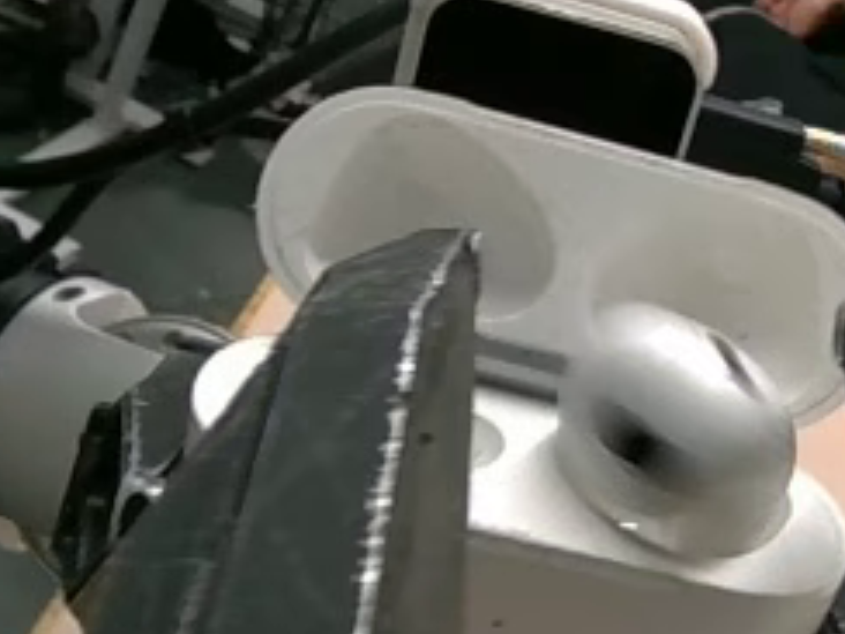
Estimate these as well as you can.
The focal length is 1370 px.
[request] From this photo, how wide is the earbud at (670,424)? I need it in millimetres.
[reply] The earbud at (670,424): about 28 mm.
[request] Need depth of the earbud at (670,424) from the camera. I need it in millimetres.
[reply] The depth is 130 mm.
